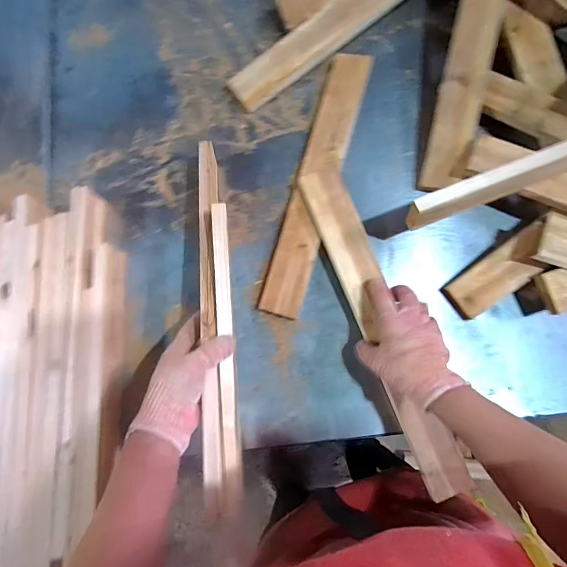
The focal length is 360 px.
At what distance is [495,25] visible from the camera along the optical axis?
56.7 centimetres

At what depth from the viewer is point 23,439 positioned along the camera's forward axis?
0.481 metres

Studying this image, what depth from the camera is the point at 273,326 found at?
0.551 m

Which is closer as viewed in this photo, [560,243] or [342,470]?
[560,243]

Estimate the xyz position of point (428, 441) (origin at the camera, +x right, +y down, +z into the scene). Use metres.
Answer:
(0.203, 0.221, 0.509)

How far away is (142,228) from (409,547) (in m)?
0.539

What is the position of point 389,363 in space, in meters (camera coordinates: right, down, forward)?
(0.136, 0.101, 0.465)

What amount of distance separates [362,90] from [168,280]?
1.501ft

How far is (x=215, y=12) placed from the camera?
0.663m

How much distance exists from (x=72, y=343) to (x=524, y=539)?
526mm

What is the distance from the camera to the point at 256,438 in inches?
21.17

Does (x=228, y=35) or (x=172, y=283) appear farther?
(x=228, y=35)

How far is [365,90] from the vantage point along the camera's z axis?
63.7 centimetres

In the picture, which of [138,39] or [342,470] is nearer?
[138,39]

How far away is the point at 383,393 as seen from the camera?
1.752 ft

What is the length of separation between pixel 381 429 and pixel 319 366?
125 mm

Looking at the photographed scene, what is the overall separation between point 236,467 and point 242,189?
0.410 m

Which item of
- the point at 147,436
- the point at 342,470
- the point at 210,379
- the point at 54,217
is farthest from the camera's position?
the point at 342,470

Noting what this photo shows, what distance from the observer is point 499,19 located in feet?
1.864

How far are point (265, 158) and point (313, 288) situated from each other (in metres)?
0.237

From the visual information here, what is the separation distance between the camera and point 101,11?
2.217 ft

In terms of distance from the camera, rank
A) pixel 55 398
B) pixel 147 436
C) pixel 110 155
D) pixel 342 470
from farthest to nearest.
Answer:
pixel 342 470 > pixel 110 155 > pixel 55 398 > pixel 147 436

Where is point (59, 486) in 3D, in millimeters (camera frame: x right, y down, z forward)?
(-290, 262, 471)
